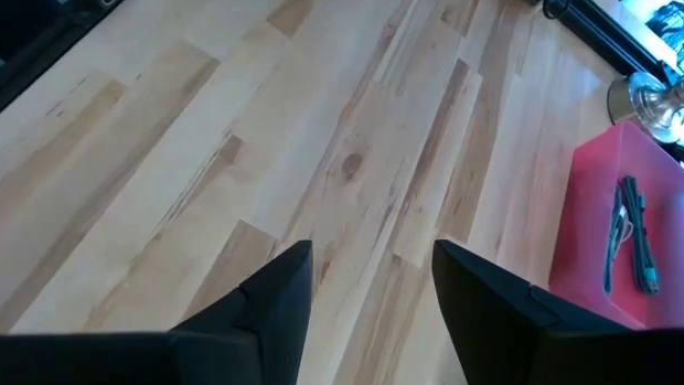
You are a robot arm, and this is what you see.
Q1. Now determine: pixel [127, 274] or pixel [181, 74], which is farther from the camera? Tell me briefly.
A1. Pixel [181, 74] is deeper.

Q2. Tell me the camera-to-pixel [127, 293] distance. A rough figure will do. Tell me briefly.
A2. It's 26 centimetres away.

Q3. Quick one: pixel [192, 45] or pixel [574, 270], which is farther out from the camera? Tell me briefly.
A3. Probably pixel [574, 270].

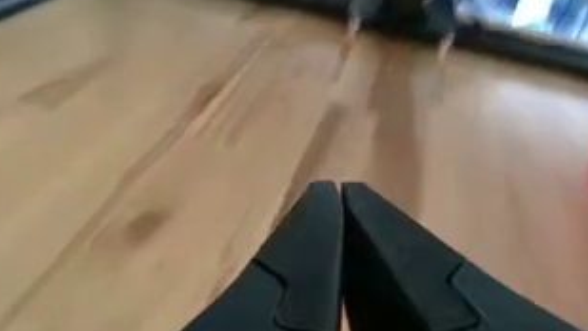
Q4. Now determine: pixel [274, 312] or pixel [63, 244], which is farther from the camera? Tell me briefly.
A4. Pixel [63, 244] is deeper.

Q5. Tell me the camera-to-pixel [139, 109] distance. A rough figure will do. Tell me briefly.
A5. It's 47 centimetres away.

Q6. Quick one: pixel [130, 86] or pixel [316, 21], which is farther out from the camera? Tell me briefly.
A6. Probably pixel [316, 21].

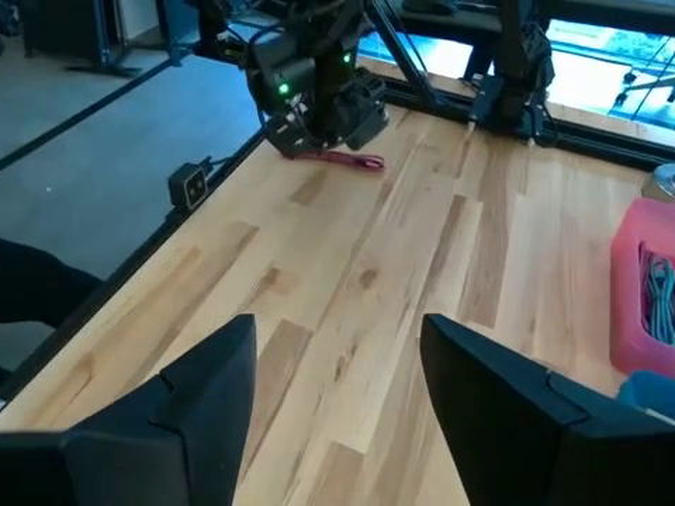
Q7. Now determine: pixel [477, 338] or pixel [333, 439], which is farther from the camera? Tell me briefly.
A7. Pixel [333, 439] is deeper.

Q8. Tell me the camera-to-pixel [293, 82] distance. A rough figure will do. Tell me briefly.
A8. It's 51 centimetres away.

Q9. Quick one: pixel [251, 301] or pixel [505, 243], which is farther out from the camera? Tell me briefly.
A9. Probably pixel [505, 243].

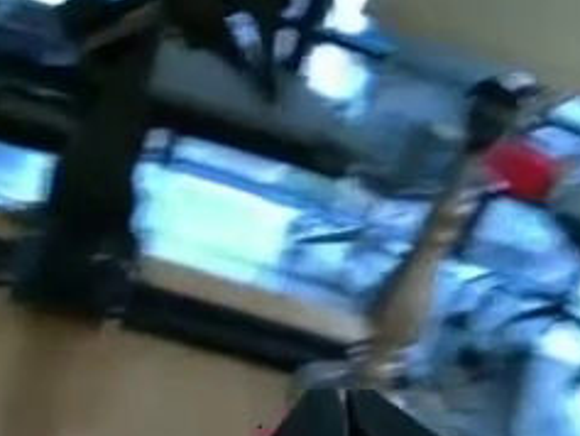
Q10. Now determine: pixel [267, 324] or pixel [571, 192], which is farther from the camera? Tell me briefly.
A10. Pixel [571, 192] is deeper.

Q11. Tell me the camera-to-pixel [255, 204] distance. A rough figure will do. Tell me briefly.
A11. It's 378 centimetres away.

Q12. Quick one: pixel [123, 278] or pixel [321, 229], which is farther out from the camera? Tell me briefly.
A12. Probably pixel [321, 229].

